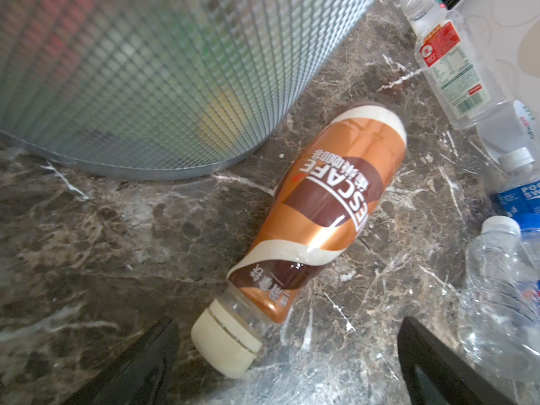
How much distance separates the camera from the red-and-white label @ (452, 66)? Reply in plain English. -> It's about 10.7 inches away.
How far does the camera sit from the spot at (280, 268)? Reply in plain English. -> The camera is 4.2 inches from the spot at (280, 268).
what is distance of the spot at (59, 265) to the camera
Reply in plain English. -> 4.5 inches from the camera.
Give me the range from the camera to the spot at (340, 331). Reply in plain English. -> I'd say 6.0 inches.
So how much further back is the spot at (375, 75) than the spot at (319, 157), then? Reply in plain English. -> Roughly 5.6 inches farther from the camera.
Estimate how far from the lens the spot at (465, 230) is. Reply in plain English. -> Maybe 9.6 inches.
